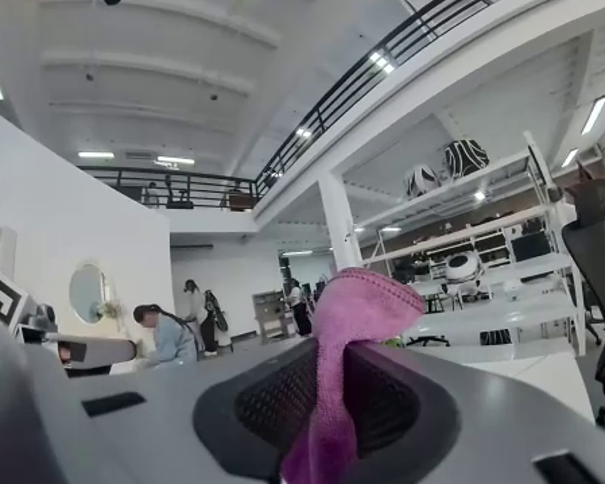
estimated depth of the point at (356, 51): 2.69 m
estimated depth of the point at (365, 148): 2.09 m
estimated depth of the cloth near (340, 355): 0.10 m
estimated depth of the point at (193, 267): 4.43 m
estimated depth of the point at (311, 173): 2.80 m
